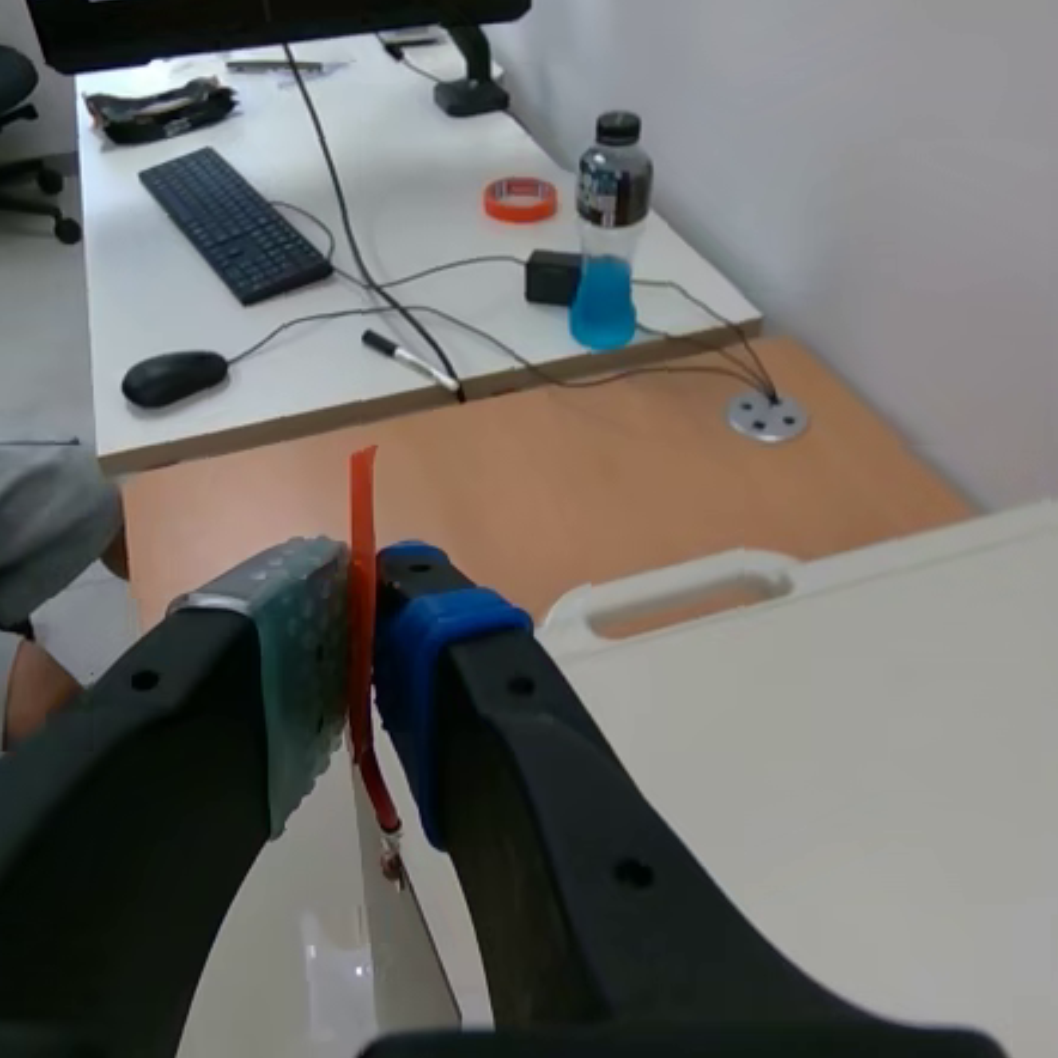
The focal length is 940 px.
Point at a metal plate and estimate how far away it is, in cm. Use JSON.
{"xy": [759, 417], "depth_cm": 87.2}
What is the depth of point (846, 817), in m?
0.365
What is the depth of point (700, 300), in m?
0.996
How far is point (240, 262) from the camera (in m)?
1.066
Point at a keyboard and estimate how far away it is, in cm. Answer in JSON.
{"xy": [259, 254], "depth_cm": 107.6}
